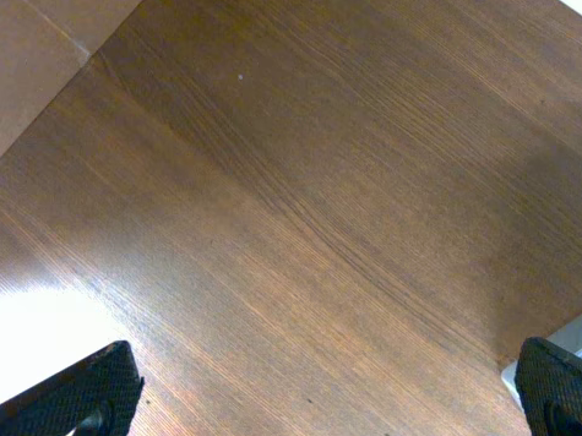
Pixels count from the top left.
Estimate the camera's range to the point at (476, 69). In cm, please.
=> 46.0cm
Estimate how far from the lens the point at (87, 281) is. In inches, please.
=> 19.1in
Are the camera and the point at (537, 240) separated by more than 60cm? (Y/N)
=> N
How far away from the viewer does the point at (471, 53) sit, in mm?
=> 463mm
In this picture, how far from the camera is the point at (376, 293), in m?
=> 0.439m
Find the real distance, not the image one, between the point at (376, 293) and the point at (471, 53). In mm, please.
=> 312mm
